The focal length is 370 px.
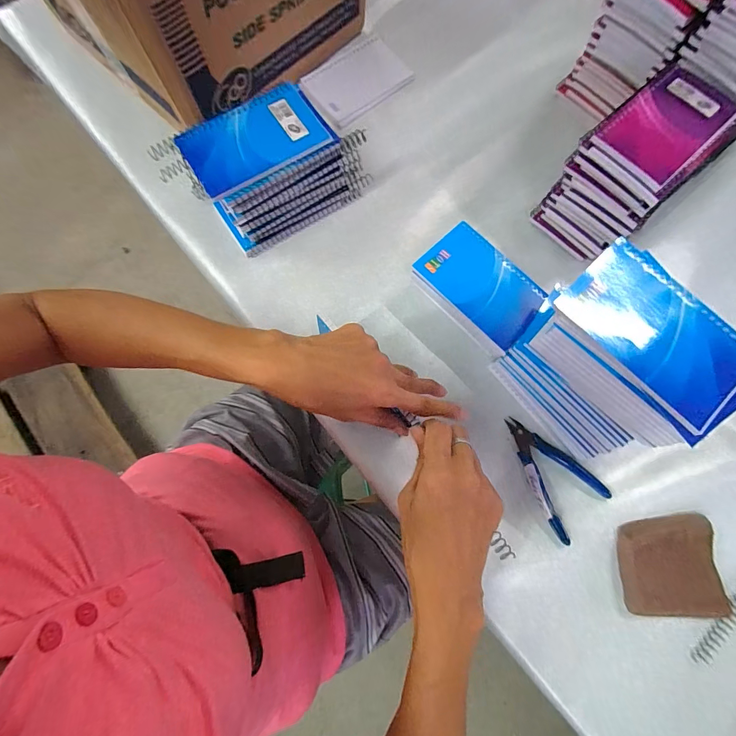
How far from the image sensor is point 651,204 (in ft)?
1.160

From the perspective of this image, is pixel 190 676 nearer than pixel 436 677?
Yes

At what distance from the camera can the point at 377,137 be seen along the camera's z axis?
1.581ft

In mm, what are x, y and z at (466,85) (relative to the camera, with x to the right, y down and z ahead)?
(136, -384, 507)

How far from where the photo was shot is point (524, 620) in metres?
0.335

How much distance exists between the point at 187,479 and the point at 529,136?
60.7cm

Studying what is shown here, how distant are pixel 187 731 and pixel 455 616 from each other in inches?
6.15

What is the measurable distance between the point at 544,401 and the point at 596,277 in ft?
0.453

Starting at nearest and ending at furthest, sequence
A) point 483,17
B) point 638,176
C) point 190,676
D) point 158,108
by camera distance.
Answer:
point 190,676 → point 638,176 → point 158,108 → point 483,17

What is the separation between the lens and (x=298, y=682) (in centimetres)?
38.1

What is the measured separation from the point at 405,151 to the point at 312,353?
1.122 ft

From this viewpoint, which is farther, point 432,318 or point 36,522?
point 432,318

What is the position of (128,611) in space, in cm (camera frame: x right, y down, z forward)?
(-13.2, 13.5, 20.8)

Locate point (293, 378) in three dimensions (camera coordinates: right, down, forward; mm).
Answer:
(-54, 8, 277)

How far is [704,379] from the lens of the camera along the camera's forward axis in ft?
0.830

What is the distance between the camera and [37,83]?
5.334ft

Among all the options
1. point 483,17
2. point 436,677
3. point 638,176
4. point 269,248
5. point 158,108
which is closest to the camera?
point 436,677

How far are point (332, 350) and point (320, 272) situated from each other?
17.5 centimetres

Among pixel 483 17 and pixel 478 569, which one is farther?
pixel 483 17

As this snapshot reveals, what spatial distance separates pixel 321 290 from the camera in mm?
427

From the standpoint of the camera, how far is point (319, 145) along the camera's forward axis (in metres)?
0.370

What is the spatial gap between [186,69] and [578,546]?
624 mm

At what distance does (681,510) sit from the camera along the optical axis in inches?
14.17
